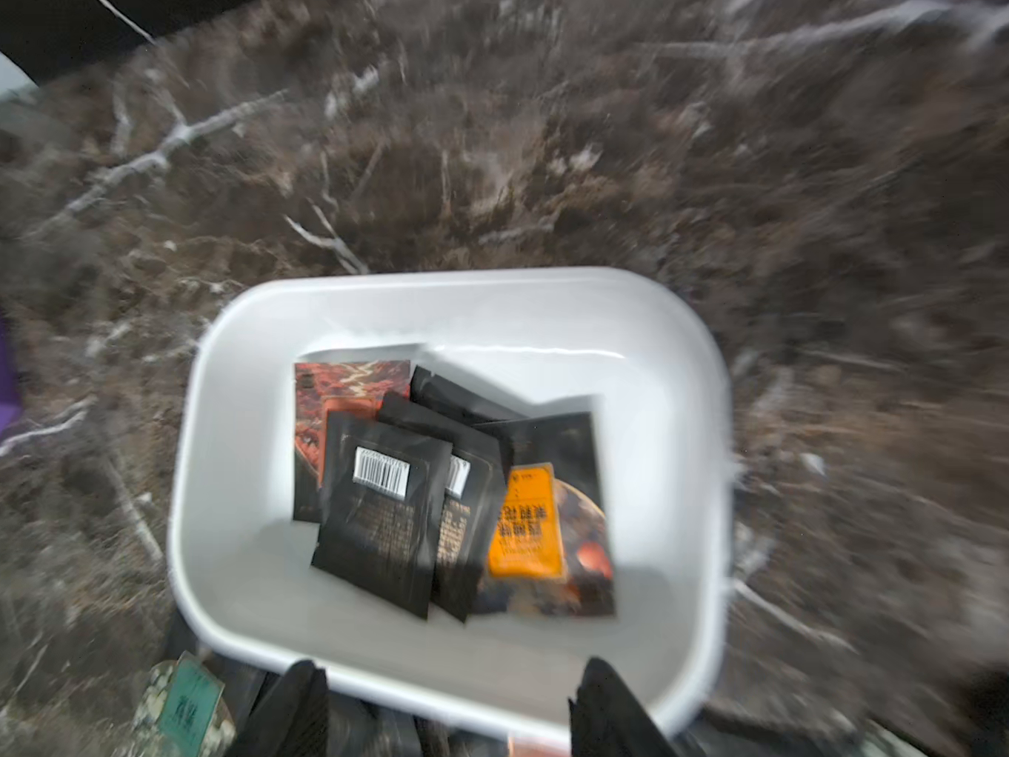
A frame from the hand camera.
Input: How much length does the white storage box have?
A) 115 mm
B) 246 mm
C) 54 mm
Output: B)
